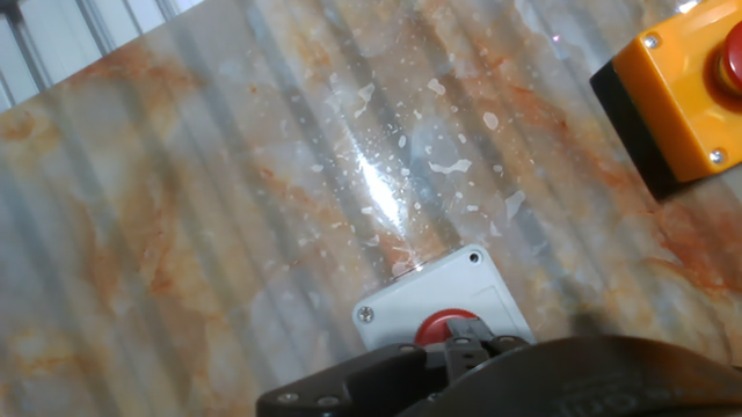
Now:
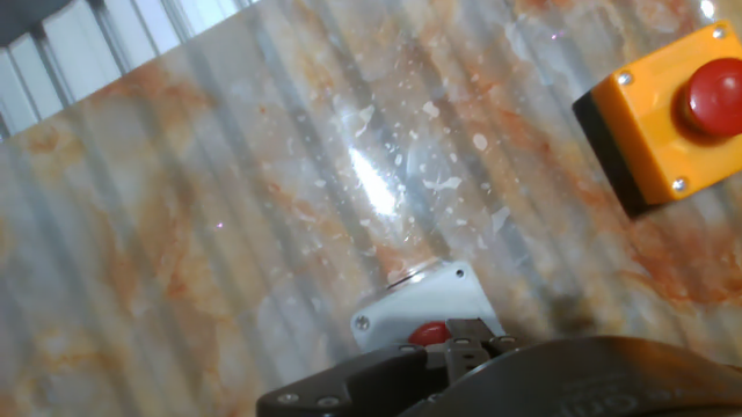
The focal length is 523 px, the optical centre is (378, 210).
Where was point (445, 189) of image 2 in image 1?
[454, 172]
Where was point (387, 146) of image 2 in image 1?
[390, 127]
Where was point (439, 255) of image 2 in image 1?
[449, 244]
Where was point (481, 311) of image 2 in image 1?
[500, 299]
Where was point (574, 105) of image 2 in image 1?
[592, 80]
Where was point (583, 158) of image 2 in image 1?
[604, 136]
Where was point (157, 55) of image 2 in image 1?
[140, 34]
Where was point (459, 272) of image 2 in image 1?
[473, 257]
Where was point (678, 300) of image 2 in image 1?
[714, 289]
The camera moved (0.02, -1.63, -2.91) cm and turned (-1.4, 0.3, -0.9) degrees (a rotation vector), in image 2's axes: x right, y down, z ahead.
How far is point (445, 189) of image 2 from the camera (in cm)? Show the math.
Match in image 1: (454, 172)
Lens distortion: small
With the camera's turn undone = (454, 172) rotated by (1.4, -0.3, 0.9) degrees = (452, 160)
Parallax in y = 160 − 189 = -29 px
Pixels from centre = 160 − 210 = -50 px
Depth = (focal length × move down − pixels from centre × move ahead) / parallax = (523 × (-1.63) − (-50) × (-2.91)) / (-29) = (-852.49 − 145.5) / (-29) = -997.99 / (-29) = 34.4 cm
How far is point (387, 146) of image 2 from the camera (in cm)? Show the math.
Match in image 1: (390, 127)
Lens distortion: small
With the camera's turn undone = (390, 127) rotated by (1.4, -0.3, 0.9) degrees = (389, 114)
Parallax in y = 114 − 146 = -32 px
Pixels from centre = 114 − 210 = -96 px
Depth = (focal length × move down − pixels from centre × move ahead) / parallax = (523 × (-1.63) − (-96) × (-2.91)) / (-32) = (-852.49 − 279.36) / (-32) = -1131.85 / (-32) = 35.4 cm
